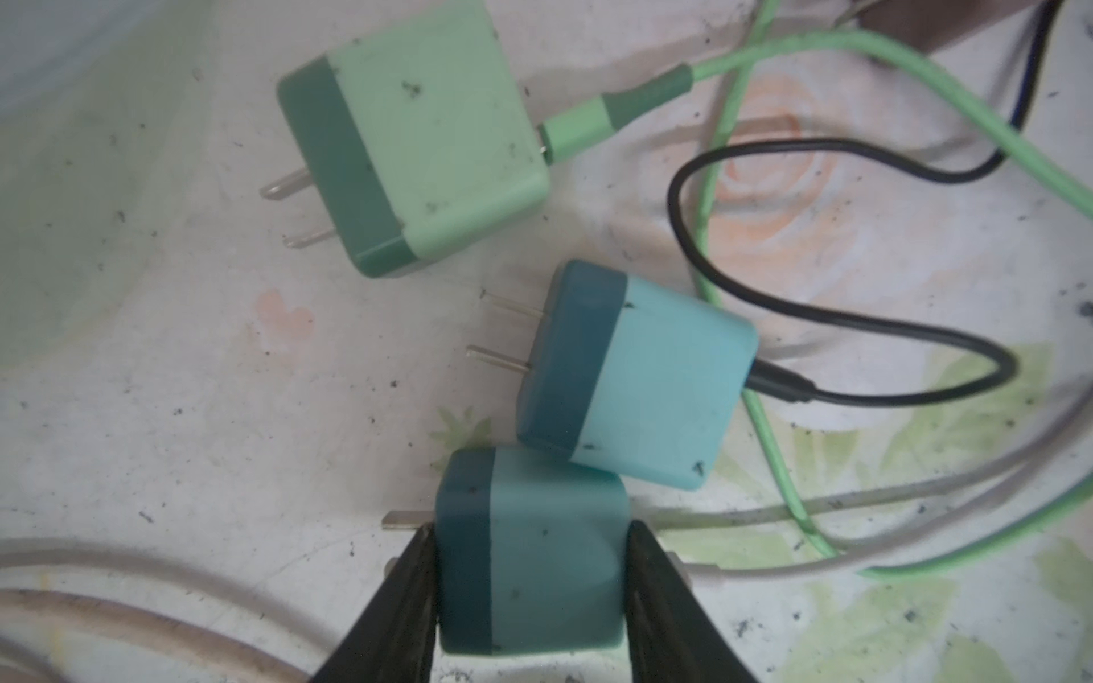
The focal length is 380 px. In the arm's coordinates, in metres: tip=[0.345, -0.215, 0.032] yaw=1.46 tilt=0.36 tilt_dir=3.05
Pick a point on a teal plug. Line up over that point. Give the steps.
Teal plug: pixel (533, 514)
Where the gripper would land: (530, 551)
Error right in the picture ≈ 0.001 m
Error up in the picture ≈ 0.015 m
Picture right, in the arm's axes = (cos(yaw), sin(yaw)) = (cos(1.46), sin(1.46)) = (0.111, 0.994)
Picture up, in the arm's axes = (-sin(yaw), cos(yaw)) = (-0.994, 0.111)
Move = error right · picture right + error up · picture up = 0.001 · (0.111, 0.994) + 0.015 · (-0.994, 0.111) = (-0.015, 0.003) m
New position = tip + move = (0.345, -0.215) + (-0.015, 0.003) = (0.330, -0.212) m
Distance to move = √((-0.015)² + 0.003²) = 0.015 m
Already lined up (within 0.02 m)? 0.015 < 0.02, so yes
